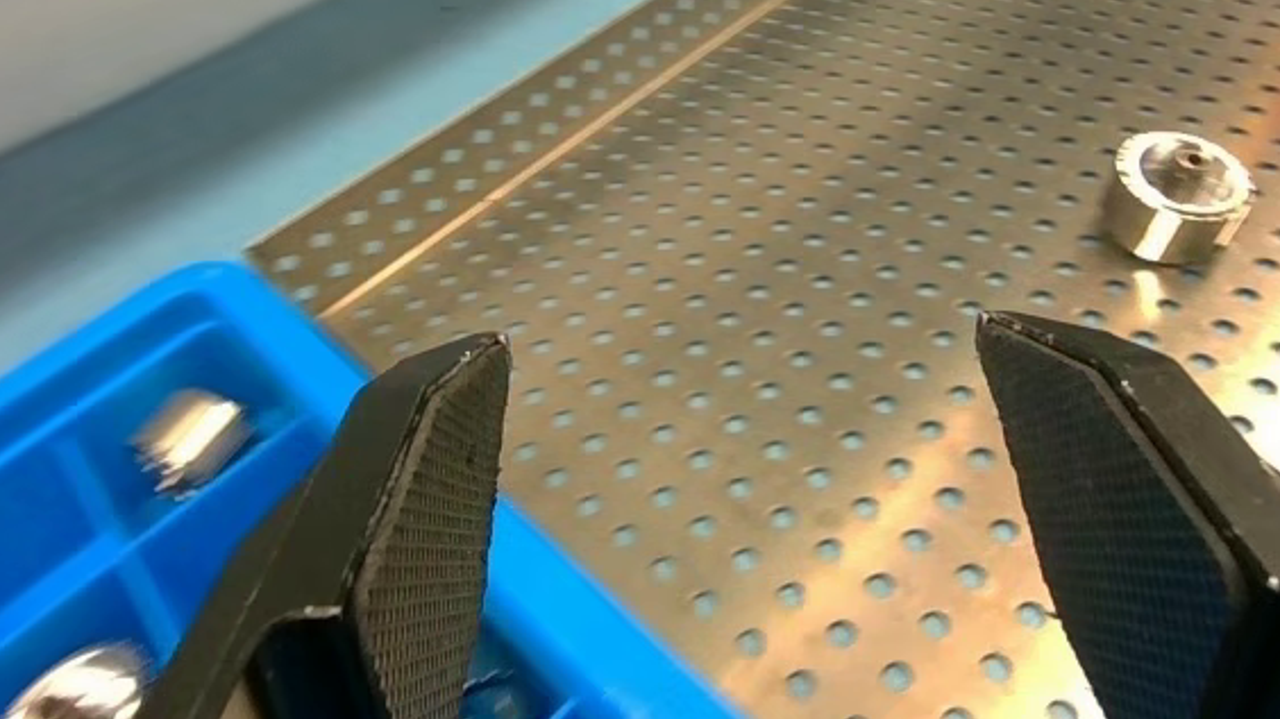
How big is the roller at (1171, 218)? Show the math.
Real size ≈ 4.0 cm
Endpoints: (1158, 264), (1195, 138)
Size in pixels = √((1195 − 1158)² + (264 − 138)²) = 131 px
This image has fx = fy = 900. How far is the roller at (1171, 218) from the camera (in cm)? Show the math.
Depth = focal length × real size ÷ size in pixels = 900 × 4.0 ÷ 131 = 27.5 cm
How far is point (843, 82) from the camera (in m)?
0.365
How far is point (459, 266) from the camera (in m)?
0.317
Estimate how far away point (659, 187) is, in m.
0.330
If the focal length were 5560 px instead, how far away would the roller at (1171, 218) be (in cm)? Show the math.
Depth = focal length × real size ÷ size in pixels = 5560 × 4.0 ÷ 131 = 169.8 cm
